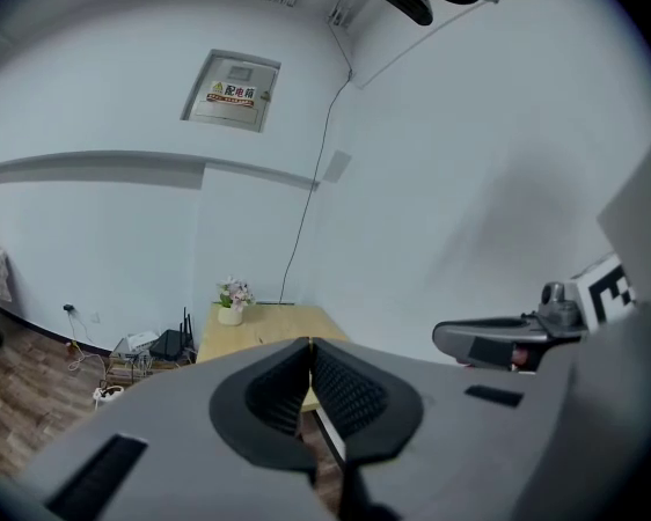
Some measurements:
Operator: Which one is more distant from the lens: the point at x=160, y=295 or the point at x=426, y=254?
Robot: Between the point at x=160, y=295 and the point at x=426, y=254, the one lying at greater depth is the point at x=160, y=295.
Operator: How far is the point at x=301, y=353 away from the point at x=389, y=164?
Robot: A string stretched from the point at x=301, y=353 to the point at x=389, y=164 would measure 78.2 cm.
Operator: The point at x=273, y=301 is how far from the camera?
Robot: The distance from the camera to the point at x=273, y=301 is 107.8 cm.
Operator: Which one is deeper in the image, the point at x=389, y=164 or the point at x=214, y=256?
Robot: Of the pair the point at x=214, y=256 and the point at x=389, y=164, the one farther out is the point at x=214, y=256.
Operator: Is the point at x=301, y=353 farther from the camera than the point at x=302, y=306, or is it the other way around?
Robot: From the camera's viewpoint, the farther of the point at x=301, y=353 and the point at x=302, y=306 is the point at x=302, y=306.
